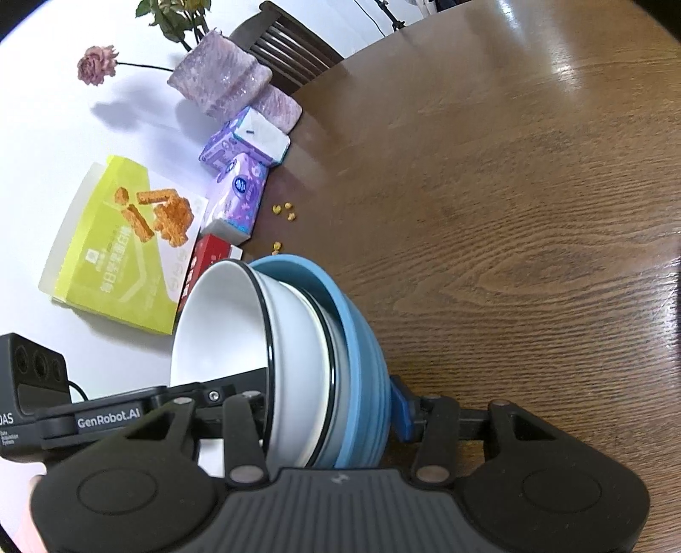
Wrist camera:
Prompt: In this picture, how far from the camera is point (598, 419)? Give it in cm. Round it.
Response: Around 12 cm

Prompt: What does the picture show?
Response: A black gripper holds a stack of white and blue bowls at a brown wooden table, with packages, small yellow bits and a vase of flowers along the table's edge and a dark wooden chair behind.

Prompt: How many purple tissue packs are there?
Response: Two tissue packs.

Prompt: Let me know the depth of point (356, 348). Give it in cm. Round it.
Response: Around 11 cm

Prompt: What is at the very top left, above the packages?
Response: It is a pinkish vase holding flowers.

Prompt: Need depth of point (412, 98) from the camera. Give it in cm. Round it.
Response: Around 32 cm

